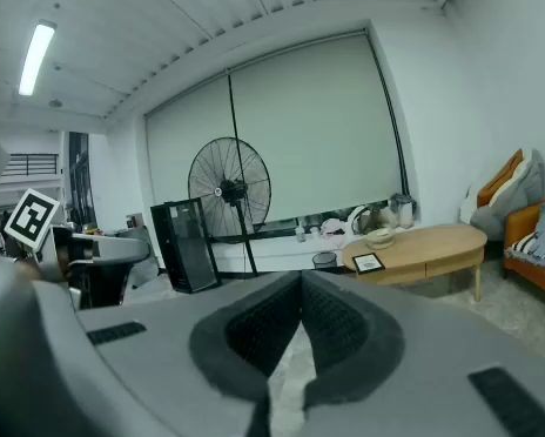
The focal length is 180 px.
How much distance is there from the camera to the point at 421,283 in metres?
1.20

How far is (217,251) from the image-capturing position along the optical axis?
2.15 meters

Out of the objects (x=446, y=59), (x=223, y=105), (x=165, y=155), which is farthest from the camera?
(x=165, y=155)

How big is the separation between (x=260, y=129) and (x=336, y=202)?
1143 millimetres

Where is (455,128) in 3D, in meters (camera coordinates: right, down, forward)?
(1.635, -0.749, 0.952)

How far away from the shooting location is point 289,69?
1510mm

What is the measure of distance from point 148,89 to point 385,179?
333.9cm

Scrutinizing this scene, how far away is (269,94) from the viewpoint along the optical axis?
165.3 centimetres

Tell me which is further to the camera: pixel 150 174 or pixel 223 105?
pixel 150 174

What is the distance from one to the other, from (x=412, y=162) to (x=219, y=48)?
2.43 m

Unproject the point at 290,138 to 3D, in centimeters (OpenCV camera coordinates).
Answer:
(17.4, -83.0, 170.3)

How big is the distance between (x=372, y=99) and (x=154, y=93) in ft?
9.23

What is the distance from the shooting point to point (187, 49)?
1530 millimetres

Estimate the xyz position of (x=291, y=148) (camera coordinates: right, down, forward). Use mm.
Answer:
(189, -720, 1727)

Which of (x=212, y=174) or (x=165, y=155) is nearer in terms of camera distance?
(x=212, y=174)

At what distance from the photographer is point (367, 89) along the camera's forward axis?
132.5 cm

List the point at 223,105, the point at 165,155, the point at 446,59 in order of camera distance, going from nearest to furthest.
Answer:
the point at 446,59 → the point at 223,105 → the point at 165,155

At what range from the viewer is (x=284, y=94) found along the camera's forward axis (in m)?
1.60

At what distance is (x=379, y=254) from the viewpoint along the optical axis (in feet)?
3.31

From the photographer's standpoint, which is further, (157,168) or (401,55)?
(157,168)

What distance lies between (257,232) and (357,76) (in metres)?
2.11

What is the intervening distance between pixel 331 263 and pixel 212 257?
1.28 meters

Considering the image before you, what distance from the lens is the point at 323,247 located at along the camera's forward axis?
5.516 feet
